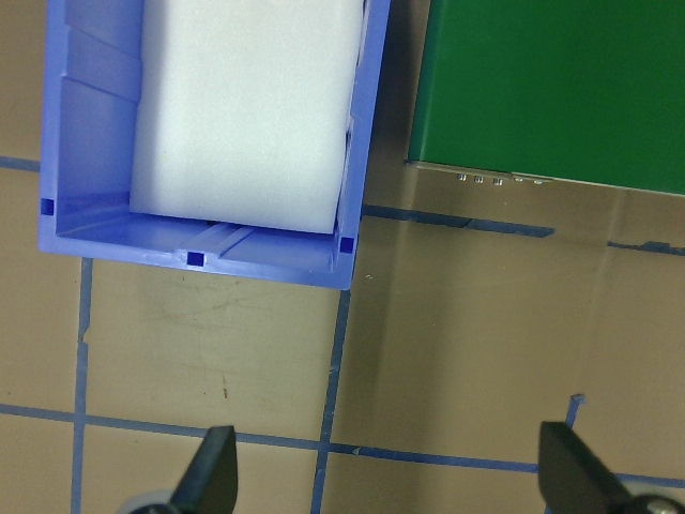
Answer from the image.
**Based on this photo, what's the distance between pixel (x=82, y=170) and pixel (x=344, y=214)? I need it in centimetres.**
18.5 centimetres

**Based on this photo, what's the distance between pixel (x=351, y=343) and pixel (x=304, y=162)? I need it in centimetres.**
18.0 centimetres

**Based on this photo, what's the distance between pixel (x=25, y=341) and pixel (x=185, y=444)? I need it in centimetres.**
18.5 centimetres

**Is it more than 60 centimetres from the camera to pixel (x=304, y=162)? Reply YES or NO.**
NO

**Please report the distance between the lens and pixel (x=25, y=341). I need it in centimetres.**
47.9 centimetres

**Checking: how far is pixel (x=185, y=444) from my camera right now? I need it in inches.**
19.7 inches

